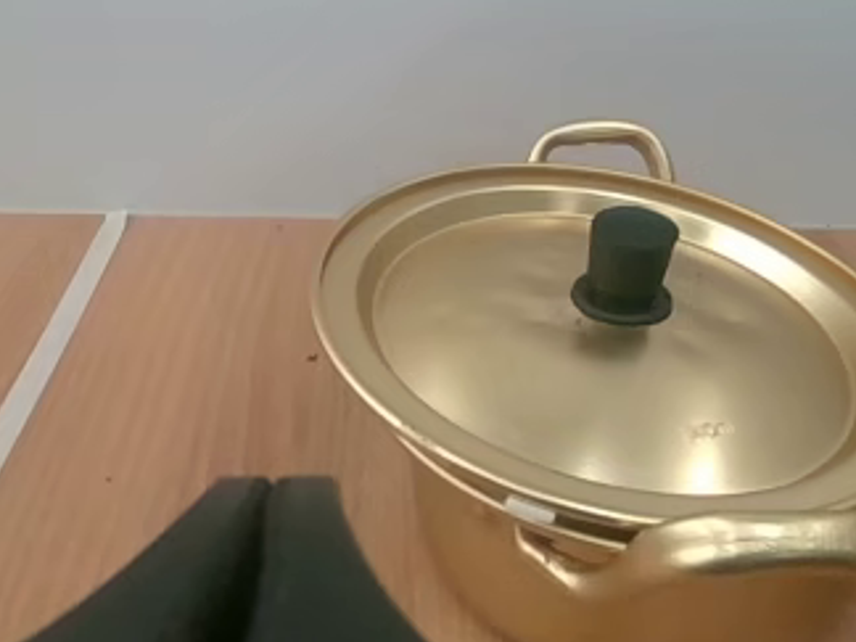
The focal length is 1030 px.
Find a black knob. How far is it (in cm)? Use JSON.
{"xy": [630, 247], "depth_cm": 27.0}
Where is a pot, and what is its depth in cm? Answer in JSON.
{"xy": [677, 434], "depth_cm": 24.7}
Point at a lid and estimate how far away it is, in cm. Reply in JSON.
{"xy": [606, 342], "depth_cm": 27.5}
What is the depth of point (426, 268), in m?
0.308
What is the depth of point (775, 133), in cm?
47.0
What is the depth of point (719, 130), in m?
0.470
